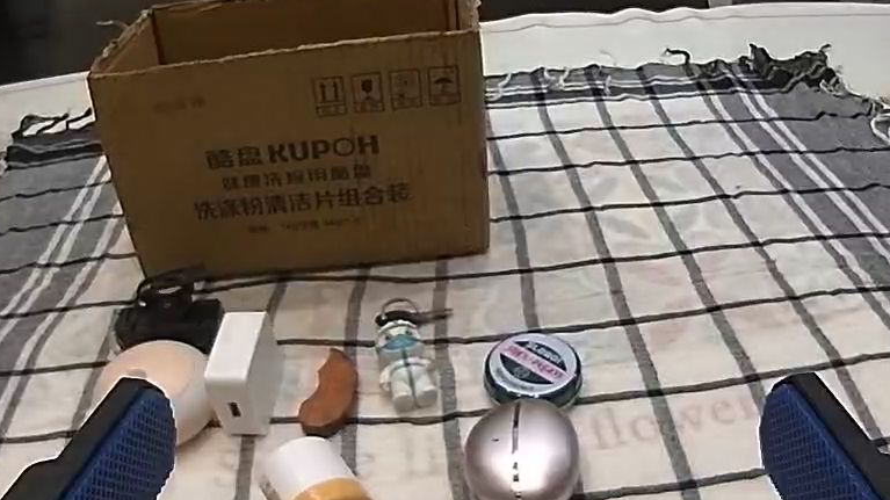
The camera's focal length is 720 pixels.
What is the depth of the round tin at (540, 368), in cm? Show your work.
Physical span ≈ 5.0 cm
Edges: (484, 367), (582, 370)
Apparent span = sqrt((582 - 484)^2 + (370 - 367)^2) = 98 px
Depth = focal length * physical span / apparent span = 720 * 5.0 / 98 = 36.7 cm
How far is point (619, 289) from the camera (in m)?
0.427
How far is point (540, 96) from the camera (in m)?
0.676
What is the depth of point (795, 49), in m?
0.762
